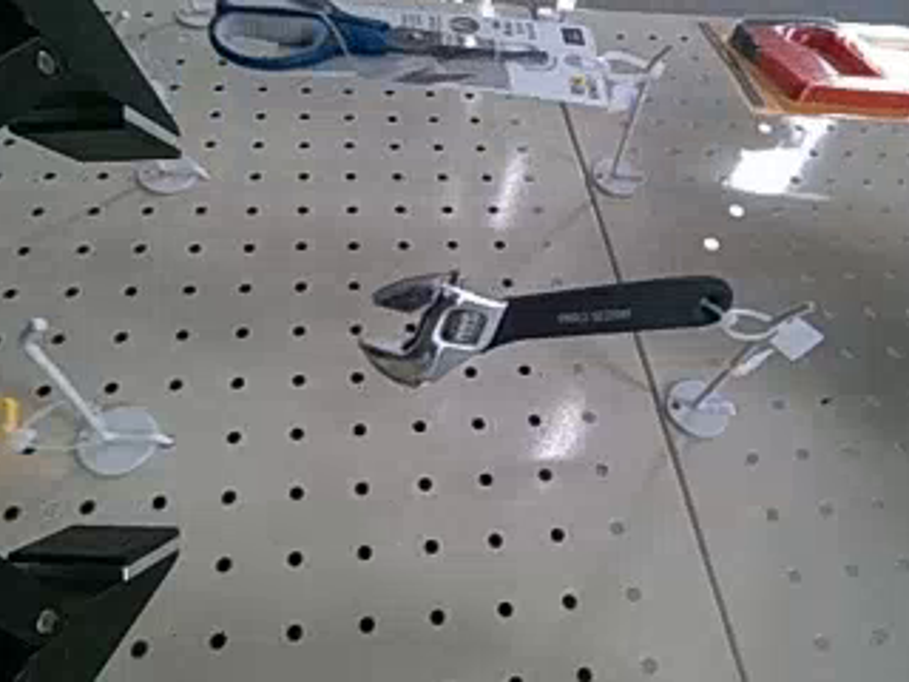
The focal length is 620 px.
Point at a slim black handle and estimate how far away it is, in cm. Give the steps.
Location: (657, 305)
Edge pixels: (504, 320), (730, 297)
Span in the image = sqrt((730 - 504)^2 + (320 - 297)^2) = 227 px
Actual span: about 9.0 cm
Distance = focal length * actual span / span in the image = 620 * 9.0 / 227 = 24.6 cm
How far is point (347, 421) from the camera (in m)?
0.294
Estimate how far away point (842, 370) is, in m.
0.350
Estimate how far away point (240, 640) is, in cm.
23.8
